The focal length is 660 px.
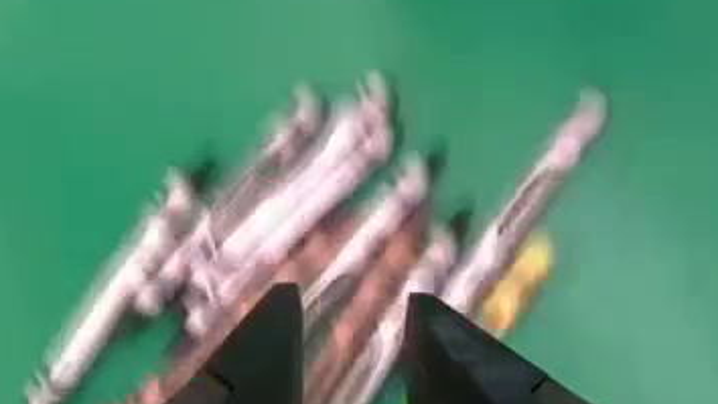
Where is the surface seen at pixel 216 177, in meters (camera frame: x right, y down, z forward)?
(-0.045, -0.008, 0.203)

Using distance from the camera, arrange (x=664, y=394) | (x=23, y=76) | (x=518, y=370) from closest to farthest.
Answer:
(x=518, y=370) → (x=664, y=394) → (x=23, y=76)

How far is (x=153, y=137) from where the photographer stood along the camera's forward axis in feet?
0.694

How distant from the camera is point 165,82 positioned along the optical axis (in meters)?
0.218

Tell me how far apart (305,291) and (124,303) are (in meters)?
0.055

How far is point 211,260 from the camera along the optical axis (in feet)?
0.614

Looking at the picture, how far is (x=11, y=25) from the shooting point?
0.778 feet

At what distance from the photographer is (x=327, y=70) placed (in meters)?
0.209

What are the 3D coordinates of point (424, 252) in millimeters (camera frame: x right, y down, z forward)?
(18, 14, 185)

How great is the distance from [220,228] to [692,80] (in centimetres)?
13.9

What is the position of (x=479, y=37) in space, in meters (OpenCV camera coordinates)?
(0.036, -0.050, 0.206)

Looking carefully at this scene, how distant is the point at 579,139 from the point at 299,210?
81mm

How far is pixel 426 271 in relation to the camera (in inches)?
7.21

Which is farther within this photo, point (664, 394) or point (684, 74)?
point (684, 74)

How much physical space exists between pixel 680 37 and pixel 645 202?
0.167ft

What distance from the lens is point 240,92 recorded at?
0.695 ft

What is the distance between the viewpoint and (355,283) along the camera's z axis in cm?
18.3

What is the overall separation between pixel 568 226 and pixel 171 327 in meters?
0.115

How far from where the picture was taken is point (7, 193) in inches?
8.42

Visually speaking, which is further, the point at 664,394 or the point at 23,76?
the point at 23,76

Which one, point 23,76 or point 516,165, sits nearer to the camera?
point 516,165

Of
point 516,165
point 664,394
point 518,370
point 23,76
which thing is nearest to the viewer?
point 518,370

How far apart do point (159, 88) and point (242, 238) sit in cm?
6.6
